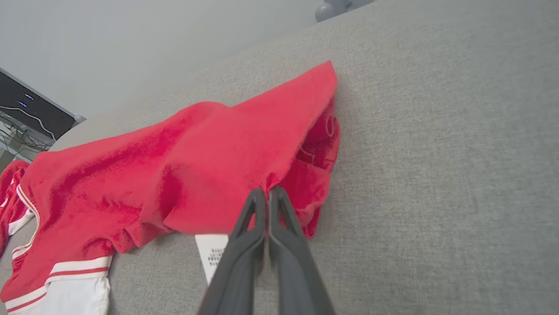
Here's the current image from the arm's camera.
whats closer to the camera the spot at pixel column 260, row 157 or the spot at pixel column 169, row 14 The spot at pixel column 260, row 157
Estimate the true distance between the spot at pixel column 351, row 92 and the spot at pixel column 105, row 102. Use m. 0.919 m
Is the spot at pixel column 181, row 10 nearer the camera than the spot at pixel column 105, row 102 is? Yes
The spot at pixel column 169, row 14 is how far from the spot at pixel column 181, row 10 in m? 0.034 m
Camera distance of the spot at pixel column 464, row 306 in m? 0.117 m
Using depth, how far is the spot at pixel column 464, row 306 from the spot at pixel column 260, row 157 in m? 0.112 m
How far is the spot at pixel column 351, row 92 from me, looking through this camera in m? 0.212 m
